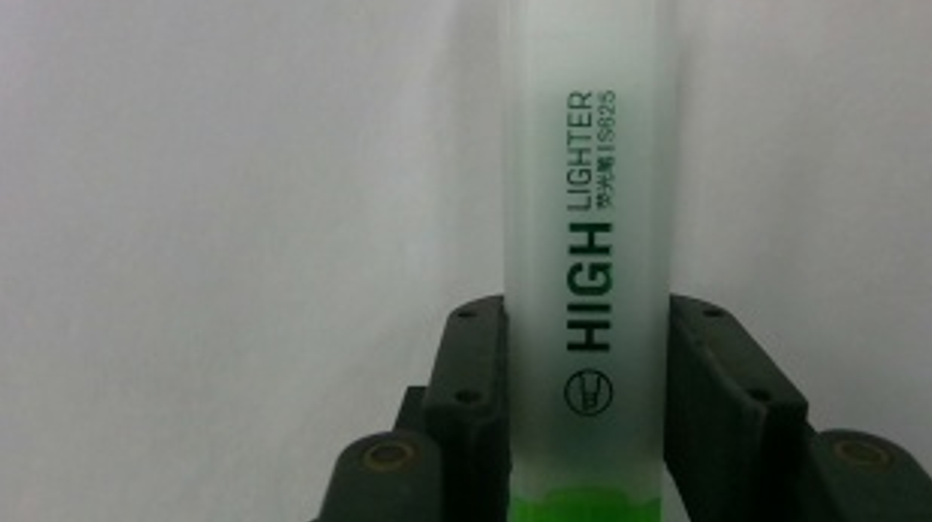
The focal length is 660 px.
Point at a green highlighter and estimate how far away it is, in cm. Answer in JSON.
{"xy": [589, 10], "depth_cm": 7.9}
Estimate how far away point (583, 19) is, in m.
0.079
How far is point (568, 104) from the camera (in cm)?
8.0
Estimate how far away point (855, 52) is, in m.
0.113
